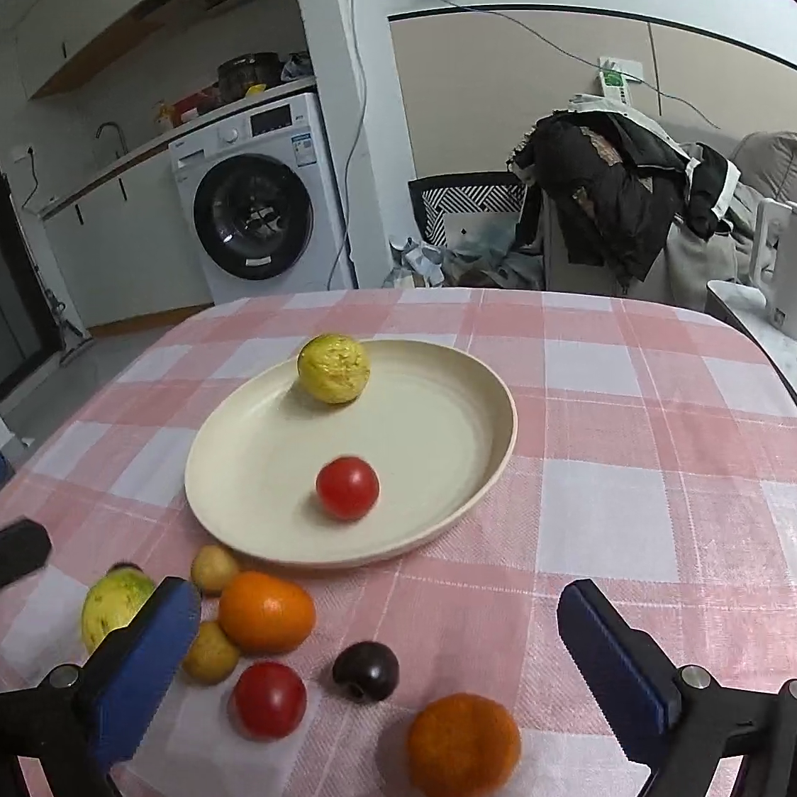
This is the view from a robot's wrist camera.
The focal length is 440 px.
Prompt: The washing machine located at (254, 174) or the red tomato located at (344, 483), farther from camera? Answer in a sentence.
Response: Measured from the camera, the farther of the washing machine located at (254, 174) and the red tomato located at (344, 483) is the washing machine.

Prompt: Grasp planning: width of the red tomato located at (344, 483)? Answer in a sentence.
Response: The red tomato located at (344, 483) has a width of 32 mm.

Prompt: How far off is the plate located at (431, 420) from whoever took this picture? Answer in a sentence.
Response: In this image, the depth of the plate located at (431, 420) is roughly 274 mm.

